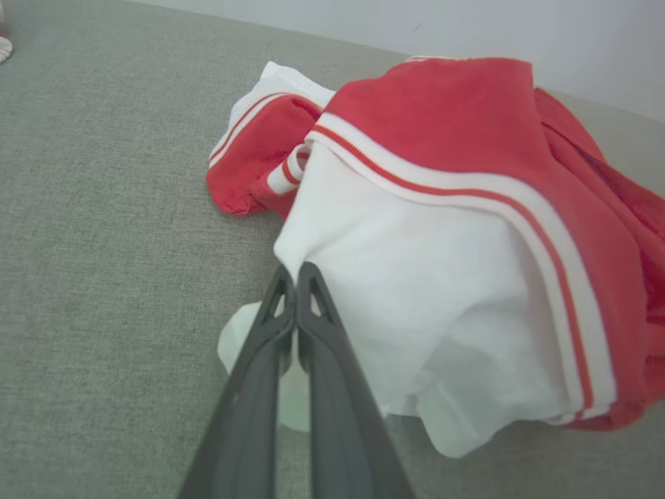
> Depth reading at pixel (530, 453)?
15.0 centimeters
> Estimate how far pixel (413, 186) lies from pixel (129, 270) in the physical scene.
12.4 centimeters
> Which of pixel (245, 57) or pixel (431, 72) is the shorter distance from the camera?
pixel (431, 72)
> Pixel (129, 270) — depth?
13.8 centimeters
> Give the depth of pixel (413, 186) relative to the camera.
12.8 centimeters
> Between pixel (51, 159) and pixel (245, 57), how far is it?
17.8 centimeters
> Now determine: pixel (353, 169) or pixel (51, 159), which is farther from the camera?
pixel (51, 159)
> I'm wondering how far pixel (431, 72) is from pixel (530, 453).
17.3 centimeters
